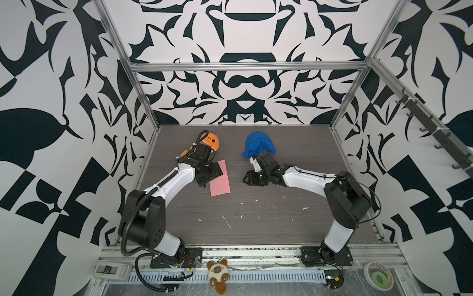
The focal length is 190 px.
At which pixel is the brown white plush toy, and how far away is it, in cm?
(218, 271), 69.6 cm
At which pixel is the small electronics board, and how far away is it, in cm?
(334, 280), 71.3 cm
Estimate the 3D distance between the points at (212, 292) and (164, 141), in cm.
83.8
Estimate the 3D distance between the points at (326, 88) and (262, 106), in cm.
38.2
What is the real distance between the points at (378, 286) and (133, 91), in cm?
139.7
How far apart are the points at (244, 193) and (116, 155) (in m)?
0.641
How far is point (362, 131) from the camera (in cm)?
101.2
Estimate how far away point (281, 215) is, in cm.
87.2
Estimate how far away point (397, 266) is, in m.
0.737
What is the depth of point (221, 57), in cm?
94.4
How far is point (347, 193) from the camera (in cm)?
54.7
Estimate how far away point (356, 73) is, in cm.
101.4
